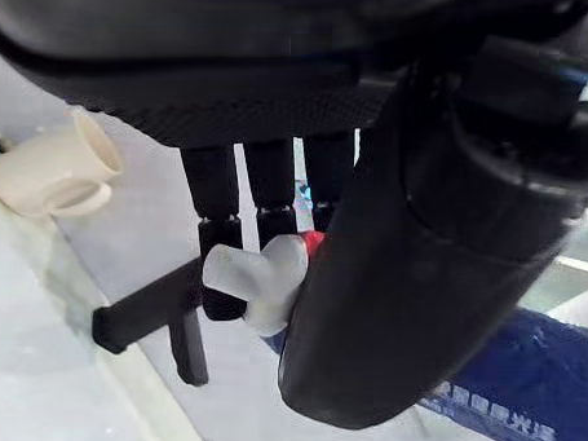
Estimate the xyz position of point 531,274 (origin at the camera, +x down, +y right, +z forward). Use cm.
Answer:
(0.8, 3.4, 5.4)

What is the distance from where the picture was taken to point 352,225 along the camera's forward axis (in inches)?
2.38

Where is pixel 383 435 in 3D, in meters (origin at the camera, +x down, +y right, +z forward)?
(0.332, 0.138, 0.571)

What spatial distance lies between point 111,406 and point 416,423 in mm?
430

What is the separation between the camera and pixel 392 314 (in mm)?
62

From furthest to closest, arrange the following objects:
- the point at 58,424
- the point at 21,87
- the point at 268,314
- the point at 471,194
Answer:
the point at 21,87 > the point at 58,424 > the point at 268,314 > the point at 471,194

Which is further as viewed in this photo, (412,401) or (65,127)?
(65,127)

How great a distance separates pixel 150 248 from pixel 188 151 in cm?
42.7

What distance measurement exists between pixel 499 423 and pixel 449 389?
13 millimetres

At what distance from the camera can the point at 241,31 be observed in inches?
2.04

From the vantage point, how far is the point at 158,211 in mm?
511

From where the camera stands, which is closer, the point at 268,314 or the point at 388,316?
the point at 388,316

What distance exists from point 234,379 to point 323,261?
0.54 m

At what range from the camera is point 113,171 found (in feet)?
1.60

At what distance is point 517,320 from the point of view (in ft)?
0.29

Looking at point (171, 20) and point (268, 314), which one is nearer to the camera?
point (171, 20)

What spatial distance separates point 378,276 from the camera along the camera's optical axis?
0.194 ft

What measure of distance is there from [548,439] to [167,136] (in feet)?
0.36

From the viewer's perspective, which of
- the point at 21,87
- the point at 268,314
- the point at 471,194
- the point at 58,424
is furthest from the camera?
the point at 21,87

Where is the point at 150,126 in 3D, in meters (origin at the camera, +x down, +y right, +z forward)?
(-0.019, -0.029, 0.083)

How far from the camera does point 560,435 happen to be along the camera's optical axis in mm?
82

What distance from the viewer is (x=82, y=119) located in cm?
46.3

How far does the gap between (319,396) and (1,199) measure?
1.584 ft
